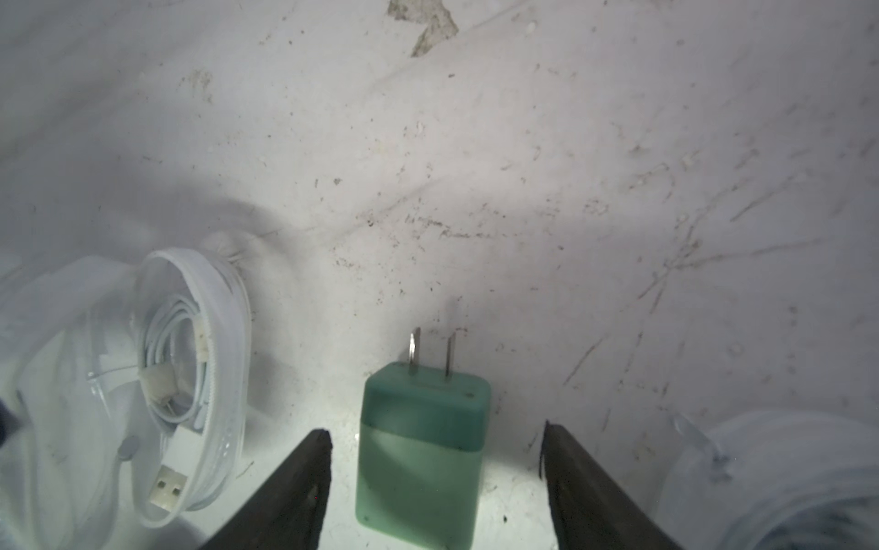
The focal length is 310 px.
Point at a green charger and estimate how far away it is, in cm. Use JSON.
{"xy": [423, 448], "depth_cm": 9.8}
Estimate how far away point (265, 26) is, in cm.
15.1
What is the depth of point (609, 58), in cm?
11.0
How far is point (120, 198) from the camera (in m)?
0.175
